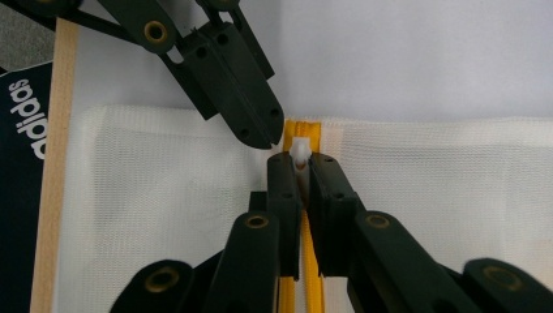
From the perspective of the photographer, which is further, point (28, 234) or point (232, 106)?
point (28, 234)

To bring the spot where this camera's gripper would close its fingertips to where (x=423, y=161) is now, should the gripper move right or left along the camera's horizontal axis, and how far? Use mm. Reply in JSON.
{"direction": "right", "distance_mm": 49}

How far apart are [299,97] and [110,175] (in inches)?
3.04

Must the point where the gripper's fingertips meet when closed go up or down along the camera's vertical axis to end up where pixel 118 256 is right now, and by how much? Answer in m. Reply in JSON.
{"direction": "down", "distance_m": 0.028}

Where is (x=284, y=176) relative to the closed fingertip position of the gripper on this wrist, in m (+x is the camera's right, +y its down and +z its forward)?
(-0.006, -0.003, -0.035)

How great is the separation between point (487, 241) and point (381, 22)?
0.317 ft

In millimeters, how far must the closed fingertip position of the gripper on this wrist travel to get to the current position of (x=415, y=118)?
53

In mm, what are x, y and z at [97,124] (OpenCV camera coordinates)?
(-67, -12, 105)

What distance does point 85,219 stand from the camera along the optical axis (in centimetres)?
10.4

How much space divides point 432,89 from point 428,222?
5.3 cm

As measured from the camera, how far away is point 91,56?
107mm

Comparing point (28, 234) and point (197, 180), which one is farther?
point (28, 234)

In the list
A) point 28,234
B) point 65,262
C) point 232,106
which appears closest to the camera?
point 232,106

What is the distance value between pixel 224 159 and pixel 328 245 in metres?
0.056

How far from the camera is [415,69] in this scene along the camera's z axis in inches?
4.50

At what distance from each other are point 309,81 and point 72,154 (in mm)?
94

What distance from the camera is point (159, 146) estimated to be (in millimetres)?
107

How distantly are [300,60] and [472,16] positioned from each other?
0.247ft

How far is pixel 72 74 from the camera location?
0.106m

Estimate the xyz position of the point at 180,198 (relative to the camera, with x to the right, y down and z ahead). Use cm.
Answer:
(-3.6, 1.6, 10.7)

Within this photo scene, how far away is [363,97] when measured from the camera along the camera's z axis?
0.112m

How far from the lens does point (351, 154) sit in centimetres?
10.9

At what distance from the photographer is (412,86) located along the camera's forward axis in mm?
114

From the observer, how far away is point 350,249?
0.067m

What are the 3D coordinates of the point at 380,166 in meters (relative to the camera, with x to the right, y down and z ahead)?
(0.041, 0.004, 0.110)

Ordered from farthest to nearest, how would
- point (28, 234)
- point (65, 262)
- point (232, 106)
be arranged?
1. point (28, 234)
2. point (65, 262)
3. point (232, 106)
